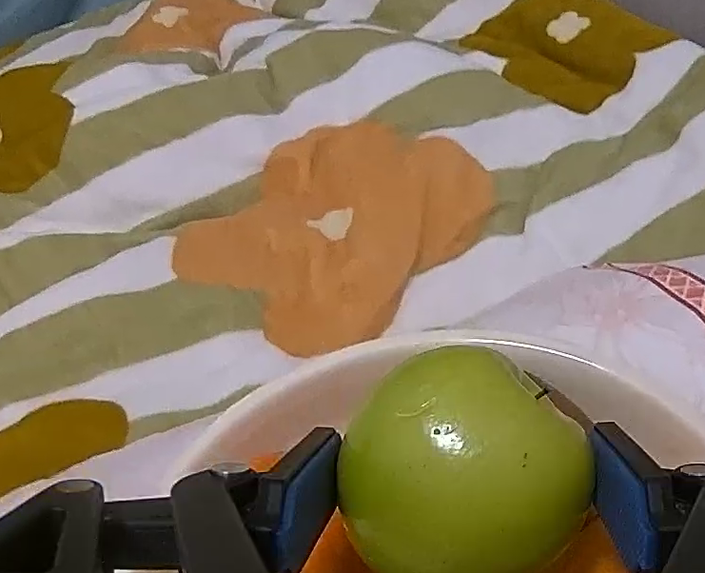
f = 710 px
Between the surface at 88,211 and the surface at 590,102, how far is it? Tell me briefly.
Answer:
Roughly 515 millimeters in a straight line.
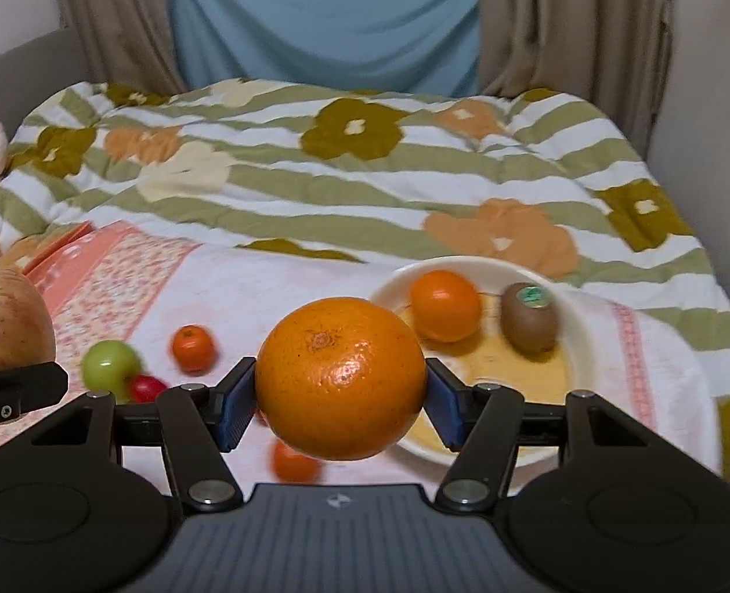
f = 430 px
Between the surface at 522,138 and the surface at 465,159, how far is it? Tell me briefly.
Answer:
Roughly 322 millimeters in a straight line.
